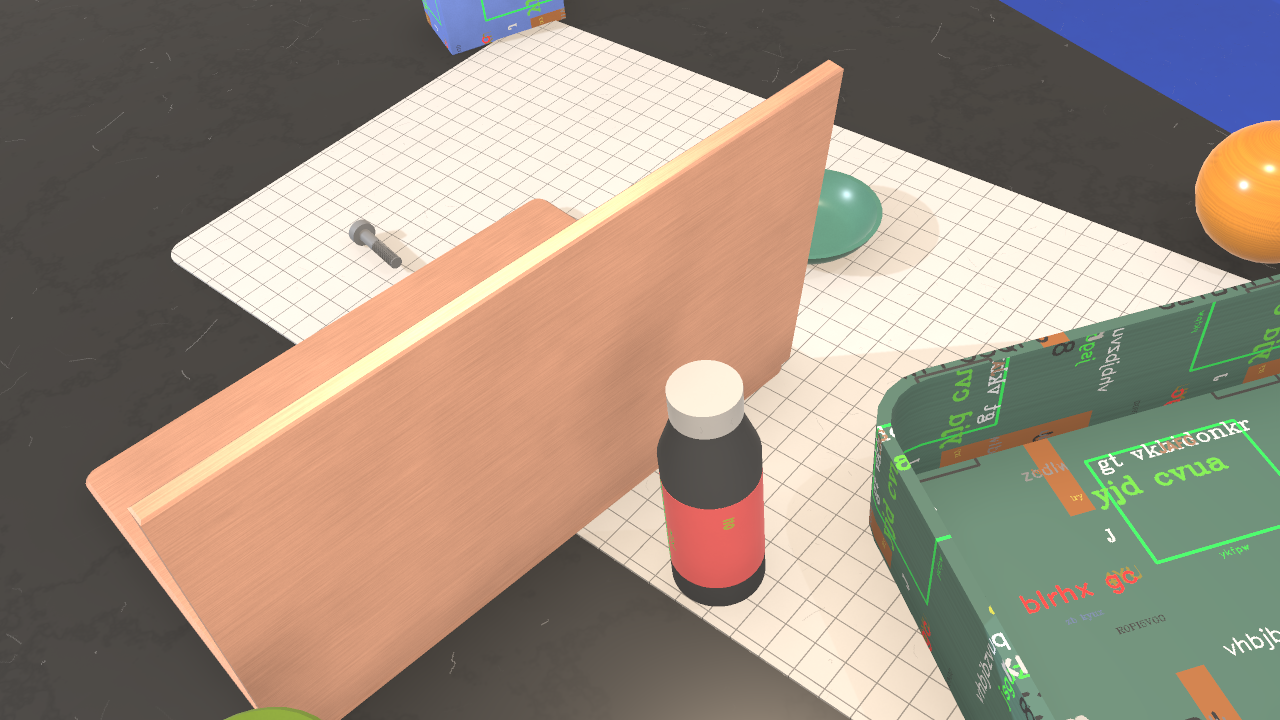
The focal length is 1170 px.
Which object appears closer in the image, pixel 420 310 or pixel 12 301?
pixel 420 310

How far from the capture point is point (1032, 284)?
64.4cm

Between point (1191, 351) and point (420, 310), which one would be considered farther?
point (420, 310)

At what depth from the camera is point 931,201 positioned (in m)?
0.702

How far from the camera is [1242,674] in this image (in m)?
0.471

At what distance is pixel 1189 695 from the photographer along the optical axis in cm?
46.7

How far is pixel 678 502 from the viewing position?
47.3 cm

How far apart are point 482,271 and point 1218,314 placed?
38.5 centimetres

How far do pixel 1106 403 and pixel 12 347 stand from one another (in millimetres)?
609

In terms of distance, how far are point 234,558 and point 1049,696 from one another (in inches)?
12.60

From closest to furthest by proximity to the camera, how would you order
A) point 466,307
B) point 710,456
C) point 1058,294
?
point 466,307 → point 710,456 → point 1058,294

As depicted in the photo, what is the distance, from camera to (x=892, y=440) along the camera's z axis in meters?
0.487

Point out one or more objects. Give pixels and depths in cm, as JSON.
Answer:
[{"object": "laptop", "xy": [469, 414], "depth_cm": 42.1}, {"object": "bottle", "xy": [712, 486], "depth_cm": 45.9}]

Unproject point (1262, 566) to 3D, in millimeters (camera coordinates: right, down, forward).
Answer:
(269, 89, 505)

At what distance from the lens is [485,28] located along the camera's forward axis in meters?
0.873

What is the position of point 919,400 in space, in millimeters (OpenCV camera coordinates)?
(124, 18, 517)

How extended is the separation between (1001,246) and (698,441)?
0.301m

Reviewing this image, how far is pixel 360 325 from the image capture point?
655 mm
